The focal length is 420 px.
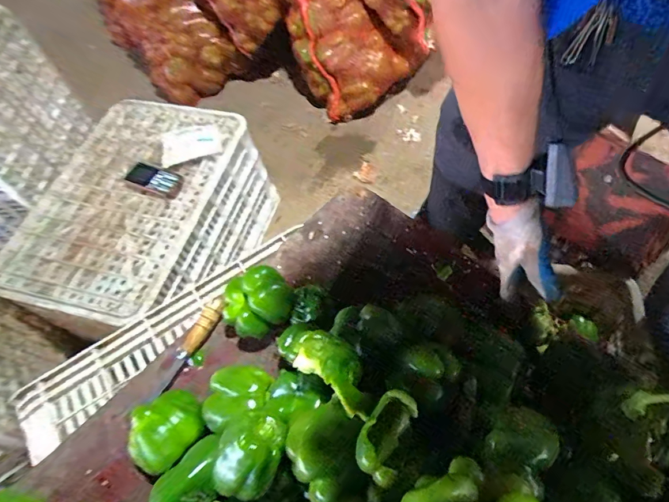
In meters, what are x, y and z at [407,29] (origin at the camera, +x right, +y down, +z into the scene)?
(0.213, -0.634, 1.192)

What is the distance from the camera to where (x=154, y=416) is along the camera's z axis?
503 mm

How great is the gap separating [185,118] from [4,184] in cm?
37.4

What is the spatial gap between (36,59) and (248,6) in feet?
1.671

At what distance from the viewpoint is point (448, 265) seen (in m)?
0.622

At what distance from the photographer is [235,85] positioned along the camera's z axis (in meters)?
1.422

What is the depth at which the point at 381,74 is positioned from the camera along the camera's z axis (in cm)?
119.5

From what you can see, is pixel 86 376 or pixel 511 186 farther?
pixel 86 376

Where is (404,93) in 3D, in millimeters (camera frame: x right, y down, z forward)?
(218, -481, 1270)

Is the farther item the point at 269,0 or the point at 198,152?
the point at 269,0

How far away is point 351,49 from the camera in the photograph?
3.752ft

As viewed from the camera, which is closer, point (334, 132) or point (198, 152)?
point (198, 152)

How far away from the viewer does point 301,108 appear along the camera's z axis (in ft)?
4.399

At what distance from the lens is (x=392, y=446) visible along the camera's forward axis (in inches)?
15.72

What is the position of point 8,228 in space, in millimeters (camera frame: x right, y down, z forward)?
(-743, -52, 1037)

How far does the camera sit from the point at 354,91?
1.205 m

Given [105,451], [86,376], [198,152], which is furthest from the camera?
[198,152]

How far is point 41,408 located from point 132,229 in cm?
33.6

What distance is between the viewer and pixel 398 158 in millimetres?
1177

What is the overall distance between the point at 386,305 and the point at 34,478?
49.1 cm

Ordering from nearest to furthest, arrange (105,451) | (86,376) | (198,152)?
1. (105,451)
2. (86,376)
3. (198,152)

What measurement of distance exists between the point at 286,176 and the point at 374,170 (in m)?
0.244

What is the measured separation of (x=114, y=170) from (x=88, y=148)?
7.9 centimetres
